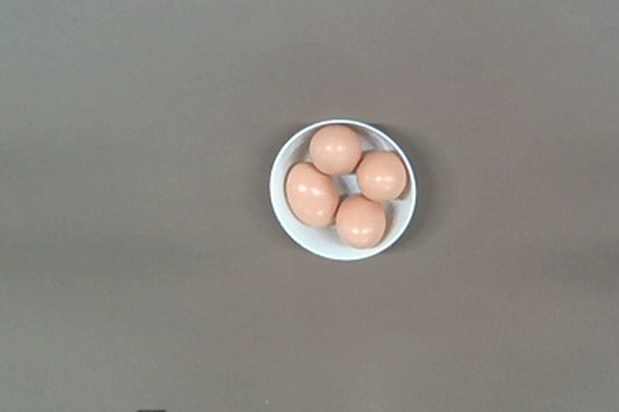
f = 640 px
Width-wise, the brown egg seen at (360,215) comes in at 3.9 cm.
distance from the bowl seen at (324,243) to the brown egg seen at (360,215) is roughly 4.5 cm
